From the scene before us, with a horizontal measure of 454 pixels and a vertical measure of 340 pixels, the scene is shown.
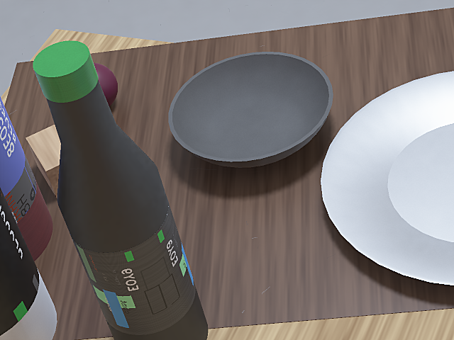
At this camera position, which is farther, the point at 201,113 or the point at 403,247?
the point at 201,113

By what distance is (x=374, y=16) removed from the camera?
226.1cm

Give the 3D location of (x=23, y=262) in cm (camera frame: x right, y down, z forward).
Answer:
(-12.8, 5.8, 71.1)

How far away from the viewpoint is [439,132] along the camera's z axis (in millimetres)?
821

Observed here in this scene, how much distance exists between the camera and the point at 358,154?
809 millimetres

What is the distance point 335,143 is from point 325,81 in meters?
0.055

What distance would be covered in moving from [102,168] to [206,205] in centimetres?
21.5

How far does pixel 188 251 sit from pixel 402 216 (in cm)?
14.9

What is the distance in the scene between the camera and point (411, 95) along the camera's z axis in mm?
842

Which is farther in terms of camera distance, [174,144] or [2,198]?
[174,144]

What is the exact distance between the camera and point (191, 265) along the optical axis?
0.778 m

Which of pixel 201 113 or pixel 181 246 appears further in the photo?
pixel 201 113

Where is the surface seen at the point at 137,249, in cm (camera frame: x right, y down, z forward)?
(-5.0, 4.5, 64.1)

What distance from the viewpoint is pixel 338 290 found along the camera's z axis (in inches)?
29.03

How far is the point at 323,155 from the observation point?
833 mm

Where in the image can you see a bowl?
[251, 109]

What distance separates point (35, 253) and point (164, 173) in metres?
0.114

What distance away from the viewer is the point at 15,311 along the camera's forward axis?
0.711 meters
